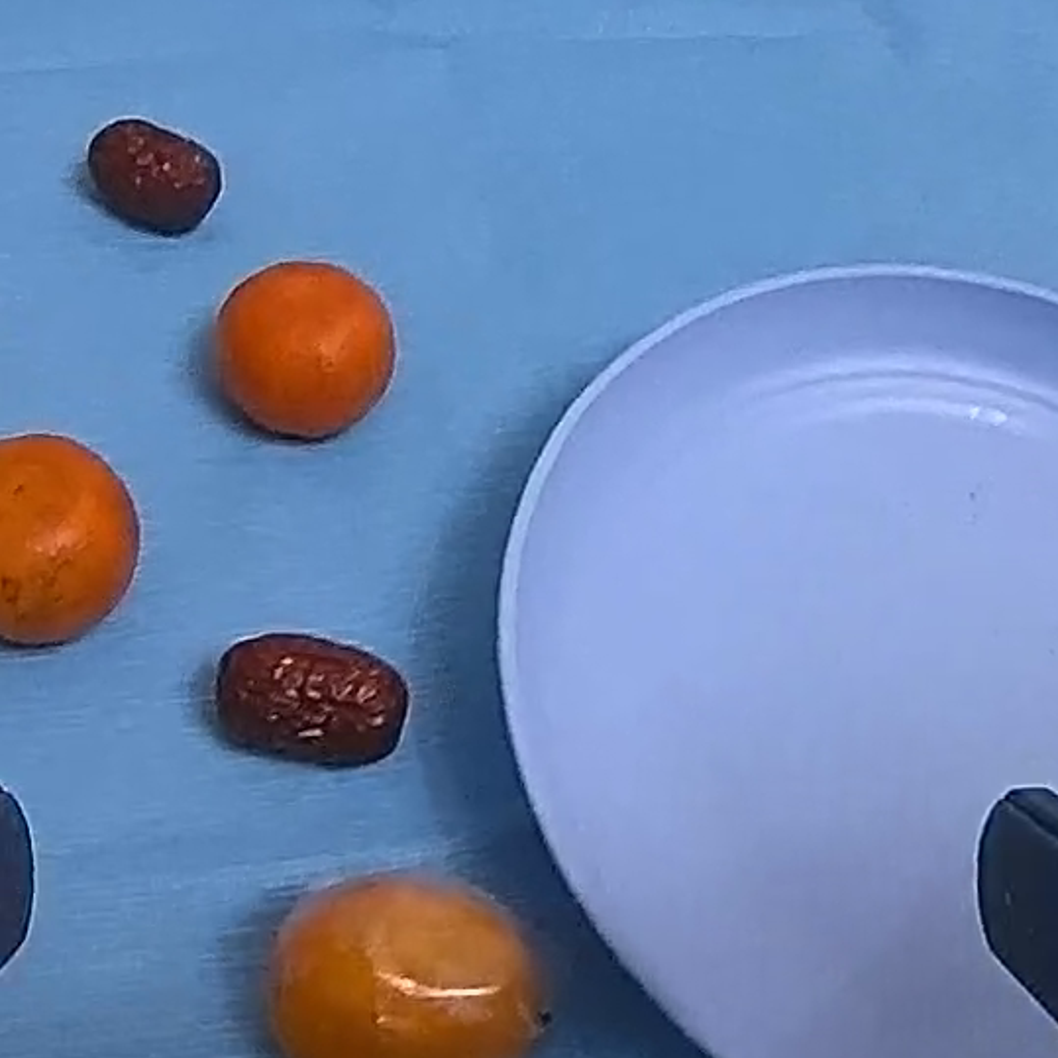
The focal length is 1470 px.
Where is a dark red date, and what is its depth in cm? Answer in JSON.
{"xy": [315, 697], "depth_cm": 27.8}
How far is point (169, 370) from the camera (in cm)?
34.0
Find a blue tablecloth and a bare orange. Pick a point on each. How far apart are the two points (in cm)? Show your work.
Blue tablecloth: pixel (756, 59), depth ≈ 43.2 cm
Bare orange: pixel (34, 540), depth ≈ 27.6 cm
Offset in the image plane ≈ 21.6 cm
Depth offset = 43.2 - 27.6 = 15.6 cm
Distance = sqrt(offset in the image plane^2 + depth offset^2) = sqrt(21.6^2 + 15.6^2) = 26.6 cm
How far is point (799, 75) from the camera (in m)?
0.43
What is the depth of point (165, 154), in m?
0.35
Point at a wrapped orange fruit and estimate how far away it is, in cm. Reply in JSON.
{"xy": [407, 986], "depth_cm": 23.6}
